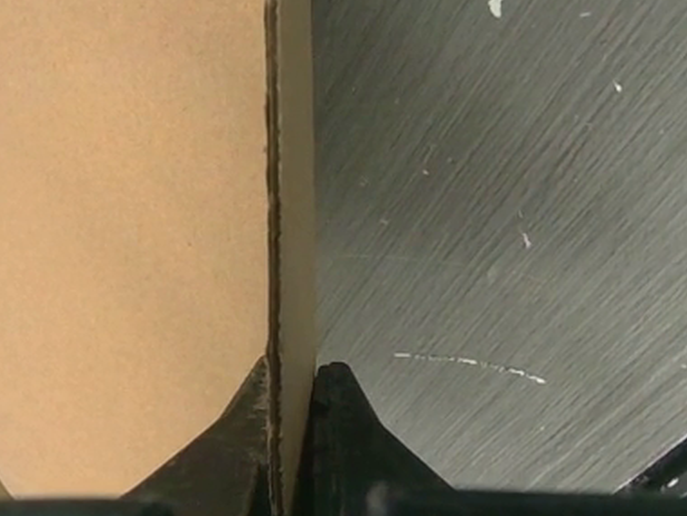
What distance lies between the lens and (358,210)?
16.01 inches

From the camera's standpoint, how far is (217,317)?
0.208m

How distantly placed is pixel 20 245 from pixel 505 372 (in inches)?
9.65

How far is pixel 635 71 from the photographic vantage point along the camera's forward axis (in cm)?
33.0

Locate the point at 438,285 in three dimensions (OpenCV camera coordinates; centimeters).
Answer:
(4.8, 1.4, 39.9)

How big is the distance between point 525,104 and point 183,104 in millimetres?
199

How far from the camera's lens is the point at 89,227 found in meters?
0.232

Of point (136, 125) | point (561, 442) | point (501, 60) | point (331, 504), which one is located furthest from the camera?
point (561, 442)

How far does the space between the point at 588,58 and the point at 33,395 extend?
260 millimetres

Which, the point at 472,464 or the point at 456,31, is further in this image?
the point at 472,464

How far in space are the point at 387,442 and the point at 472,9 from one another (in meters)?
0.289

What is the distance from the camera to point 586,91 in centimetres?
34.0

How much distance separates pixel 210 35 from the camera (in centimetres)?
18.8

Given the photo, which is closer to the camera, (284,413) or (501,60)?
(284,413)

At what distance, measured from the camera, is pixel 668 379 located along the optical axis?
363 mm

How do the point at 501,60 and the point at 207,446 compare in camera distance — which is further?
the point at 501,60

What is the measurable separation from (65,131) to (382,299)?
0.224m

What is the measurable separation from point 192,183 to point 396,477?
0.134 metres

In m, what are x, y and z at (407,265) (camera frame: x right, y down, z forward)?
(0.032, 0.004, 0.404)

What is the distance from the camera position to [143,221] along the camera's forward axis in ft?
0.716

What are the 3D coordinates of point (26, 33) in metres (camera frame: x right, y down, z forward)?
(-0.092, -0.065, 0.223)

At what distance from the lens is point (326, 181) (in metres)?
0.410

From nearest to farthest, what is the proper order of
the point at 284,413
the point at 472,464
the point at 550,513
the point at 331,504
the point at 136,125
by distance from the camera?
the point at 550,513 → the point at 331,504 → the point at 284,413 → the point at 136,125 → the point at 472,464
